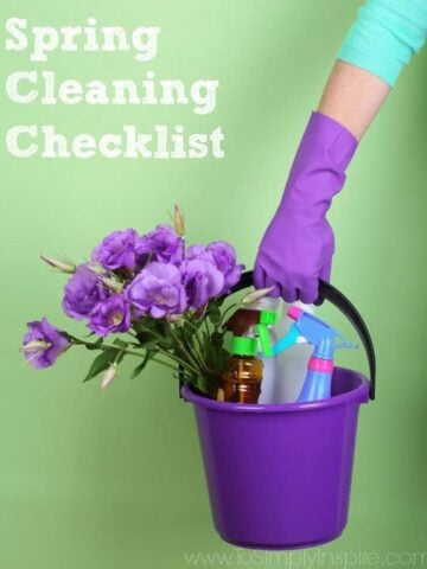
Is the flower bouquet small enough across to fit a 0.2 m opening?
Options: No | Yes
No

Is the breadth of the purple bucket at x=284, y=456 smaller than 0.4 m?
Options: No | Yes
Yes

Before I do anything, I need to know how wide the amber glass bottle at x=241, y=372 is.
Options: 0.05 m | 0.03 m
0.05 m

